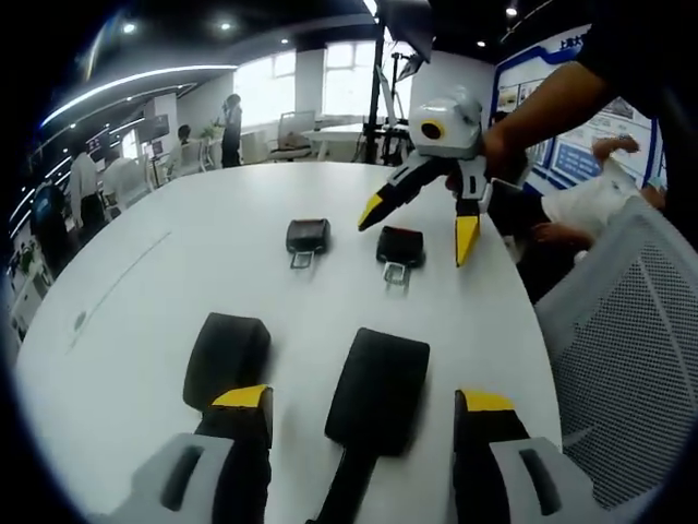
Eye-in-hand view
Measured from the camera, the spot at pixel 493,341 is 0.174 m away.
The spot at pixel 409,269 is at a depth of 0.245 m.
The vector from the spot at pixel 424,127 to the spot at pixel 493,341 has a length of 0.229 m.
The distance from the camera to the spot at pixel 337,453 is 0.112 m.
The spot at pixel 520,343 lies at a distance from the spot at pixel 409,269 of about 0.139 m.
